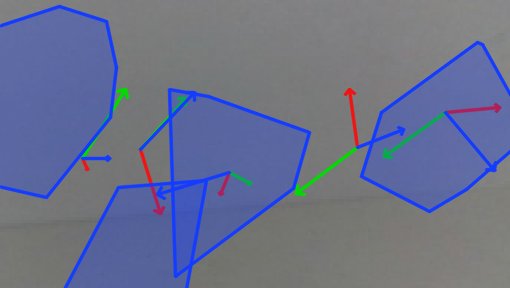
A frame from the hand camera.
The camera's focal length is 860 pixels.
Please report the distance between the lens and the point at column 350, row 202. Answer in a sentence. Its depth is about 66.6 cm.
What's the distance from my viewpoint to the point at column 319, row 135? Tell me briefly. About 64.8 cm from the camera.
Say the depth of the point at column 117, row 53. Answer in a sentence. Its depth is about 61.7 cm.
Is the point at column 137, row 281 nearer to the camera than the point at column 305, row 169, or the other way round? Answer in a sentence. The point at column 137, row 281 is closer to the camera.
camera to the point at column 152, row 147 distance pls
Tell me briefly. Approximately 64.2 cm.
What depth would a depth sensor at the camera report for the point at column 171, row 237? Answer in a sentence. The camera is 62.2 cm from the point at column 171, row 237.
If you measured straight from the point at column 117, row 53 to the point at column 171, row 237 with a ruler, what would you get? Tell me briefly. ~13.7 cm
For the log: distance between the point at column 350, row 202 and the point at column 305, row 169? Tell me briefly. ~4.3 cm
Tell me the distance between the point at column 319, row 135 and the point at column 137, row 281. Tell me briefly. 17.9 cm or so.
